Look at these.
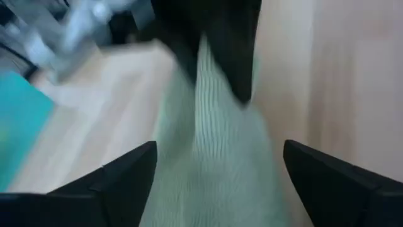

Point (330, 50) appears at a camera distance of 153mm.
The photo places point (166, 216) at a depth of 143mm.
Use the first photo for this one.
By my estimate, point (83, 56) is 368mm from the camera.
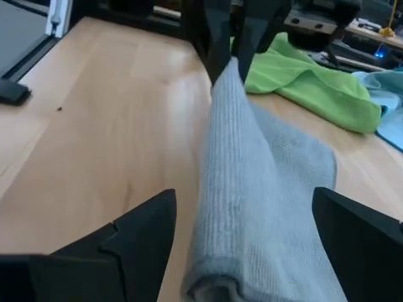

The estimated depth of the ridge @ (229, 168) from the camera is 113mm.
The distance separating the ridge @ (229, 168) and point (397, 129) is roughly 390mm.
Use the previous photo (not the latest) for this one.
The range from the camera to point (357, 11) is 158mm.
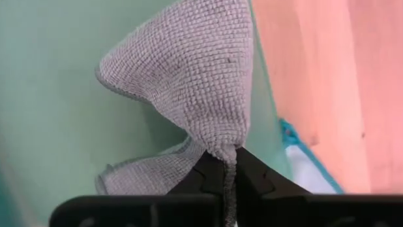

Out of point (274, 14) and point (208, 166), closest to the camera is point (208, 166).
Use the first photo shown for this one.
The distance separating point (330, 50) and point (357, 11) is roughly 41mm.
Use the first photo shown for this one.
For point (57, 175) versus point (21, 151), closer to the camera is point (57, 175).
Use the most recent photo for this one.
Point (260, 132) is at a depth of 175mm.
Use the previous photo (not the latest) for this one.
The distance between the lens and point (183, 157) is 229mm.
